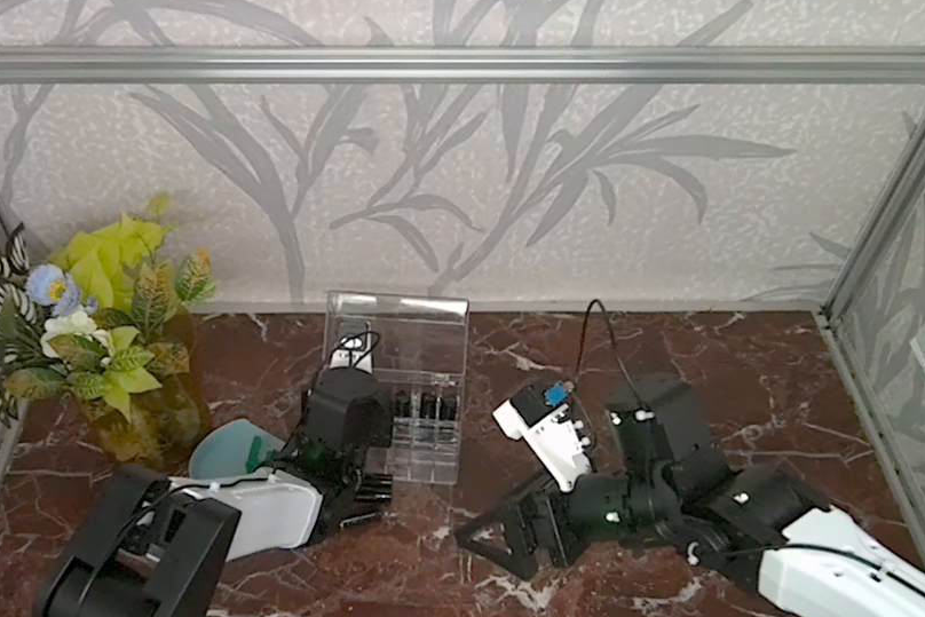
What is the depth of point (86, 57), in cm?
95.6
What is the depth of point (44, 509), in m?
1.023
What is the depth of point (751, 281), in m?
1.248
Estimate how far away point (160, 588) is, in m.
0.535
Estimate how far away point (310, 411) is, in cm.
78.0
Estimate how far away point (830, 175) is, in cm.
111.2
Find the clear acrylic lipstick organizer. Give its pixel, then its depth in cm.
(420, 362), 117.4 cm
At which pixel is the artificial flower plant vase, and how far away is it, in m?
(100, 321), 0.905 m
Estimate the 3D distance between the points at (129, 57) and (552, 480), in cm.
67.1
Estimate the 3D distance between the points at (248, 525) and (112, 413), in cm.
32.9
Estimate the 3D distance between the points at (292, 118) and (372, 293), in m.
0.295
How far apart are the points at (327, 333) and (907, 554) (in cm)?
77.9
